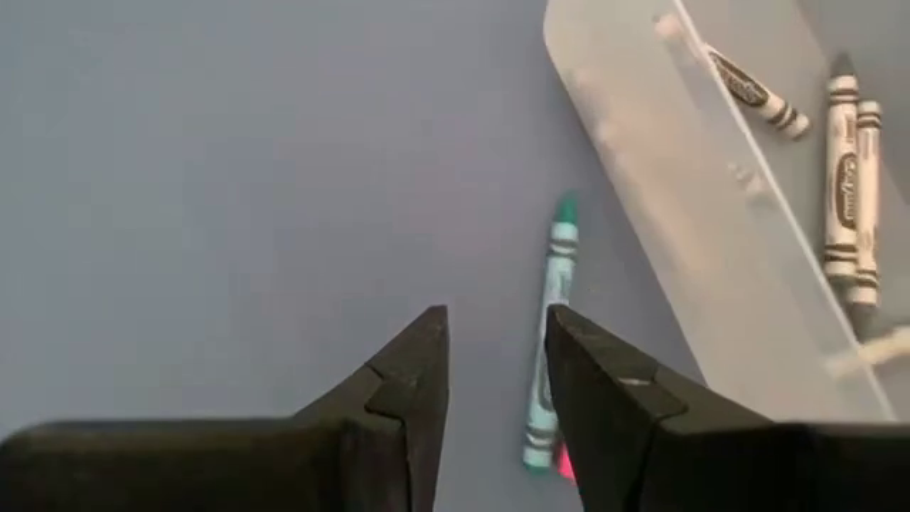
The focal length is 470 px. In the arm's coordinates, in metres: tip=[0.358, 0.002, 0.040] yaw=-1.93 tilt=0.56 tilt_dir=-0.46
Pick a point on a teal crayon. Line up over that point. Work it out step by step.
Teal crayon: pixel (560, 272)
Going straight down, the gripper lands at: (476, 336)
Gap right in the image: about 0.027 m
Gap up in the image: about 0.021 m
Image right, in the arm's axes = (cos(yaw), sin(yaw)) = (cos(-1.93), sin(-1.93)) = (-0.352, -0.936)
Image up, in the arm's axes = (-sin(yaw), cos(yaw)) = (0.936, -0.352)
Move = gap right * image right + gap up * image up = 0.027 * (-0.352, -0.936) + 0.021 * (0.936, -0.352) = (0.010, -0.033) m
Goal = tip + move = (0.358, 0.002) + (0.010, -0.033) = (0.368, -0.031) m
Length of the move = sqrt(0.010^2 + (-0.033)^2) = 0.034 m
Already lined up (within 0.02 m)? 0.034 >= 0.02, so no
